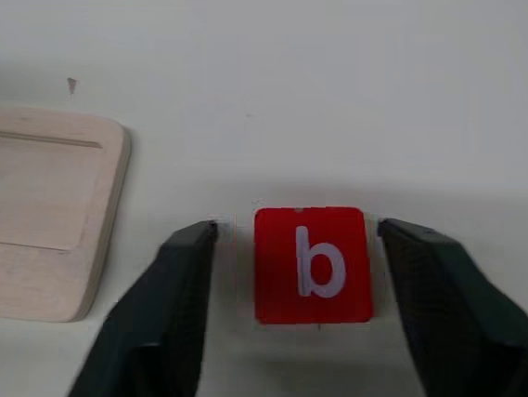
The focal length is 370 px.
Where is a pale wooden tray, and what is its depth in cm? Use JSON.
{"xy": [38, 217], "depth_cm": 10.7}
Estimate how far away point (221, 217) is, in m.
0.110
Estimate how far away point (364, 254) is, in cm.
9.9
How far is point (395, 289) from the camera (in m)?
0.097
